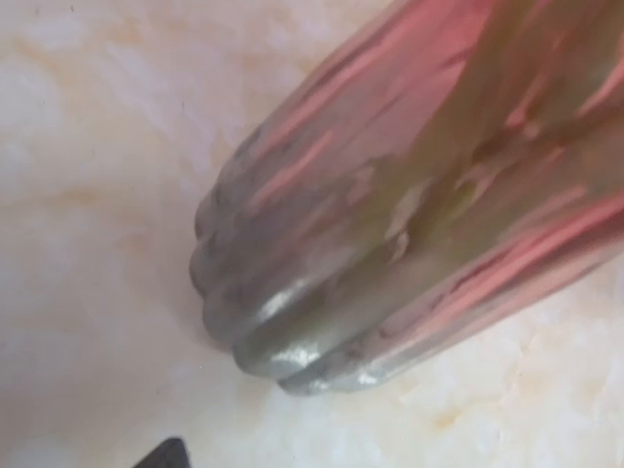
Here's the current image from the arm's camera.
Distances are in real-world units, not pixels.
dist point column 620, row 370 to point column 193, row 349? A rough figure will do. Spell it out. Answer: Twenty-five centimetres.
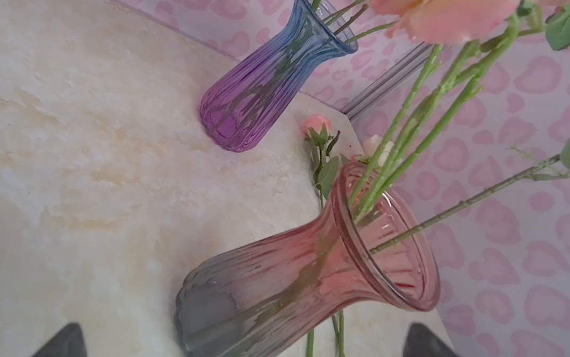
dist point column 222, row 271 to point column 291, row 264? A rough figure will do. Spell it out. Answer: Seven centimetres.
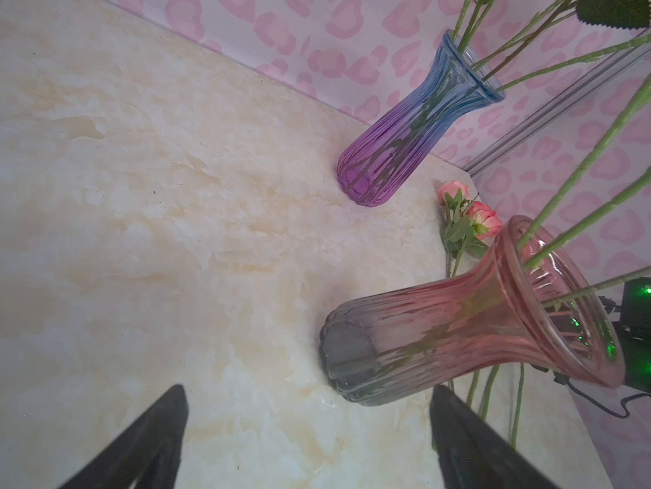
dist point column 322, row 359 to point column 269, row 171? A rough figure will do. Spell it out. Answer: Twenty-four centimetres.
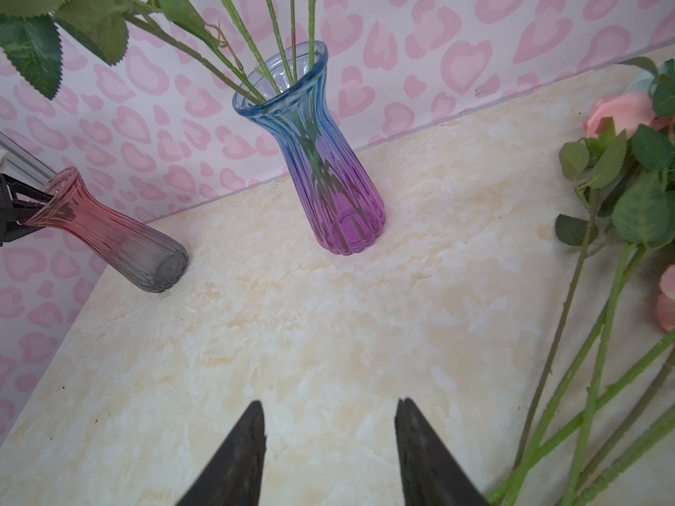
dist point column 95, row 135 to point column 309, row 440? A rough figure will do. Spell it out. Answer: Sixty-nine centimetres.
